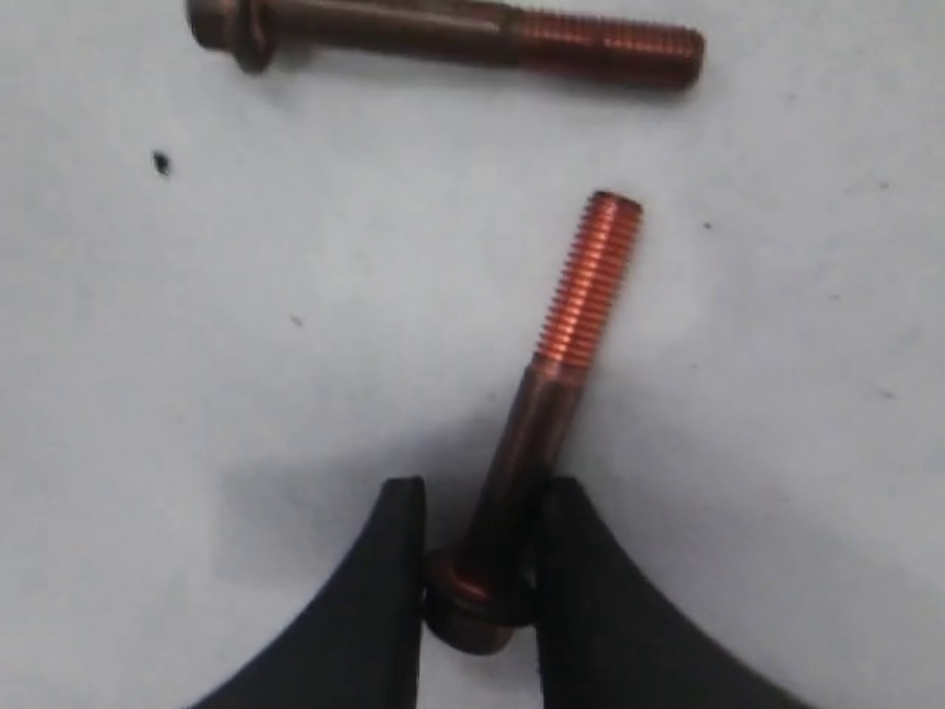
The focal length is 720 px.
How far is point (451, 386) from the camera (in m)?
0.122
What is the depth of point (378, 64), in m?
0.115
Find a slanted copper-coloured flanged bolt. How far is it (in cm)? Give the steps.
Location: (480, 594)
Endpoints: (463, 649), (576, 237)
Apparent size = √((576 - 463)² + (649 - 237)²) = 427 px
True size ≈ 6.2 cm
Distance from the camera = focal length × true size / apparent size = 720 × 6.2 / 427 = 10.5 cm
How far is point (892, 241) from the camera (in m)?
0.115
